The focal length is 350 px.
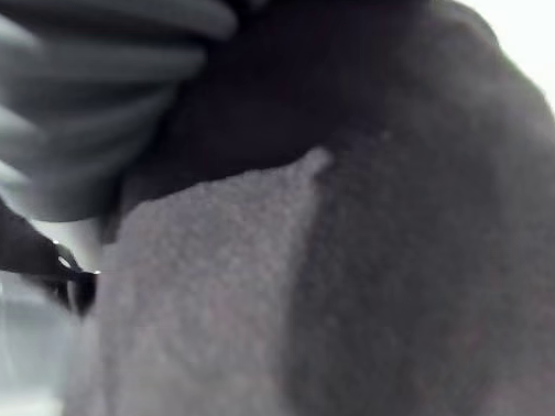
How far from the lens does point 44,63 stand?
0.053m

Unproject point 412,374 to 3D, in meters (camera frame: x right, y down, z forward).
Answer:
(0.022, 0.027, 0.056)

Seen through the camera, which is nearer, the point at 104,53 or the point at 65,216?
the point at 104,53

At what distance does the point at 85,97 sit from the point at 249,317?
0.047 metres

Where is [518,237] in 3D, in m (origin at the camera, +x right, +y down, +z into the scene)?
(0.044, 0.005, 0.065)

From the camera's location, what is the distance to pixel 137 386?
72mm

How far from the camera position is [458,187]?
65mm

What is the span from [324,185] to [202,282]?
0.028 m

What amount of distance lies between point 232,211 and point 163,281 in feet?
0.066

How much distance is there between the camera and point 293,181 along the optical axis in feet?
0.205

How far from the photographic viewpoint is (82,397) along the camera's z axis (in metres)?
0.079

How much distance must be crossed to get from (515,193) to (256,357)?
0.055m

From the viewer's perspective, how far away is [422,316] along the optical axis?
59 mm

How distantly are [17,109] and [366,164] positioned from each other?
0.063 metres

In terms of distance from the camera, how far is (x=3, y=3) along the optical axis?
0.165 ft

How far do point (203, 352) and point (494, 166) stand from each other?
0.063 meters

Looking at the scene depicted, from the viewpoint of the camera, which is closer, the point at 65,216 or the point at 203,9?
the point at 203,9

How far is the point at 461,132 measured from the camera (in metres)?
0.068

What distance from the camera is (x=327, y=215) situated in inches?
2.39

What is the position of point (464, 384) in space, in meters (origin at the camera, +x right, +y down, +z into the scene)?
(0.031, 0.029, 0.057)
